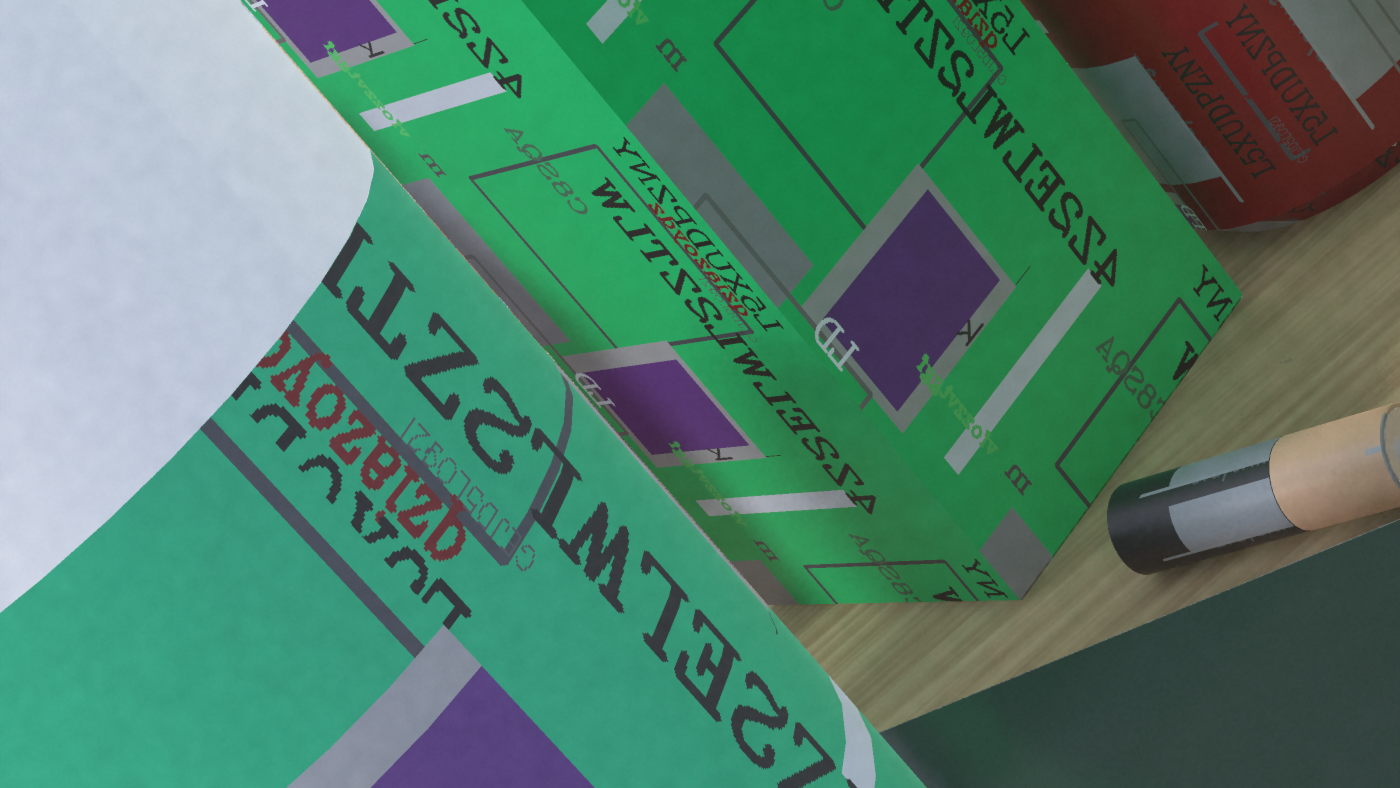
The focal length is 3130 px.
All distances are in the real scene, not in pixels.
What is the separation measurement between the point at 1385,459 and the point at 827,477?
10.2 centimetres

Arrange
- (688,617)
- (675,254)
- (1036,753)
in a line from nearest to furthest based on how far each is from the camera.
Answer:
1. (688,617)
2. (1036,753)
3. (675,254)

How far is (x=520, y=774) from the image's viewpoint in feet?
0.947

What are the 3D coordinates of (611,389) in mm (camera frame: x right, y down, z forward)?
(-15, -1, 527)

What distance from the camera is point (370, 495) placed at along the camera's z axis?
282 mm

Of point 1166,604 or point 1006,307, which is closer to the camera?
point 1166,604

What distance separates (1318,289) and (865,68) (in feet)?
0.283

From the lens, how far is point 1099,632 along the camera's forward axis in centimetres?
47.2

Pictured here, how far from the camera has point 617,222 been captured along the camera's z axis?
1.582 feet

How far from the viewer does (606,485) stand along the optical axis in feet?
1.009

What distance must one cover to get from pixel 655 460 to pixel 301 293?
0.842 feet

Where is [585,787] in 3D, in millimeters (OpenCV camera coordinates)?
(-11, 37, 292)

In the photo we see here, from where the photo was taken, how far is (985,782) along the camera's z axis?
443mm

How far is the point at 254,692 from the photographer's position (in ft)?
0.909

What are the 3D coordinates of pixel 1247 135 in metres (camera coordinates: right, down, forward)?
(0.091, -0.043, 0.518)

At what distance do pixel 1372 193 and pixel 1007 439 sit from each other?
0.081m

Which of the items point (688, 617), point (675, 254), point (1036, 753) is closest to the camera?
point (688, 617)

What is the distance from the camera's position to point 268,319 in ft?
0.914

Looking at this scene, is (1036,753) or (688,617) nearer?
(688,617)

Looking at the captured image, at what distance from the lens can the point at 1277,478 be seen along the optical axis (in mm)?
446

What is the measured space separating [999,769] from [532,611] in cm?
16.6

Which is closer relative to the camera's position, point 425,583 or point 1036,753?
point 425,583

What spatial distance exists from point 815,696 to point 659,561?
0.026 m
